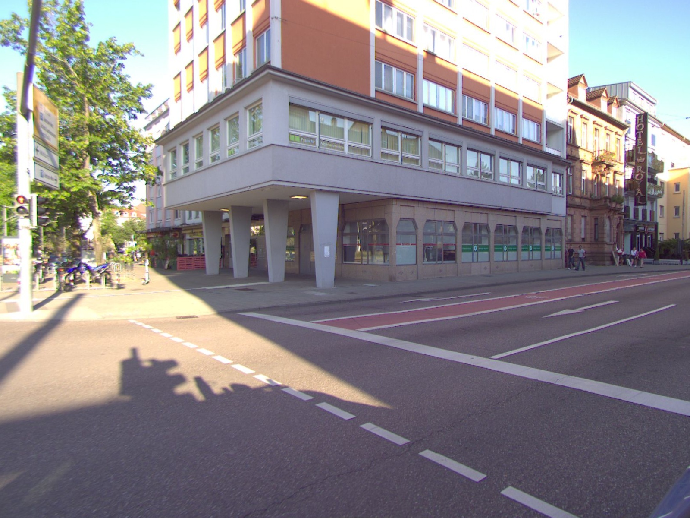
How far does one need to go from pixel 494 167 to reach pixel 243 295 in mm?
17960

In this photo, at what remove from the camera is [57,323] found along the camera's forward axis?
10330 mm

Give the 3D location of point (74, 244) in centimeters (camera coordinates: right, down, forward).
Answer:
(-1948, -101, 3149)

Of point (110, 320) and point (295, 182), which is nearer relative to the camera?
point (110, 320)

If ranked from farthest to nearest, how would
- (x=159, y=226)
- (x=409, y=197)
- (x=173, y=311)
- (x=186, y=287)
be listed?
(x=159, y=226), (x=409, y=197), (x=186, y=287), (x=173, y=311)

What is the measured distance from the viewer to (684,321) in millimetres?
9111

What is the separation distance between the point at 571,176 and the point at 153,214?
149ft

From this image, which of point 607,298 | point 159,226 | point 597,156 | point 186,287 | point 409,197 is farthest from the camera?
point 159,226

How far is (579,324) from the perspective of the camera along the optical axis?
895 centimetres

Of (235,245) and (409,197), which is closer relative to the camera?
(409,197)

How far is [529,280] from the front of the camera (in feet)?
72.3

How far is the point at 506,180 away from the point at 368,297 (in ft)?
51.9

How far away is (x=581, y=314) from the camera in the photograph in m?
10.3

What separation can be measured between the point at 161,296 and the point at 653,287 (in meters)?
19.1

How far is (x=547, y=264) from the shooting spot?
30975 millimetres

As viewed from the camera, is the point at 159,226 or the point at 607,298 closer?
the point at 607,298

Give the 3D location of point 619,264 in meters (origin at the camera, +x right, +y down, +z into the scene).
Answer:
(22.60, 0.42, 34.62)

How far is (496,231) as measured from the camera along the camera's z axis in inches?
1055

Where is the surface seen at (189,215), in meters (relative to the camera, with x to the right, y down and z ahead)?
(-15.66, -4.24, 43.65)

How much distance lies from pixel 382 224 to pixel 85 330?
50.8 ft

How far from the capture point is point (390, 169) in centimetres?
2007

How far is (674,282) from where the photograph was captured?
18983 mm

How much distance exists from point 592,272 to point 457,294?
16.9m
